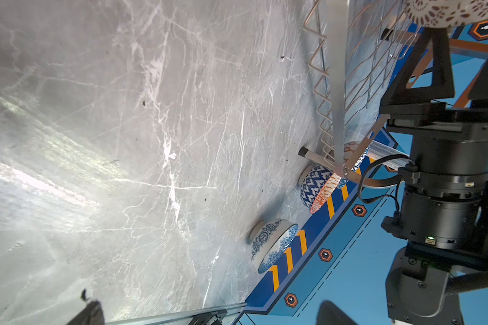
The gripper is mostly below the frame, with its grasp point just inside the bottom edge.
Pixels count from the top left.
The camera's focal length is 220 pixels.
Operator: teleop check: sideways distance from claw to the blue-white floral bowl located at 273,235?
Robot: 11.6 cm to the right
Operator: Does the TCP fall short of the blue-white floral bowl located at 273,235 after 41 cm along its heading? True or false?
Robot: false
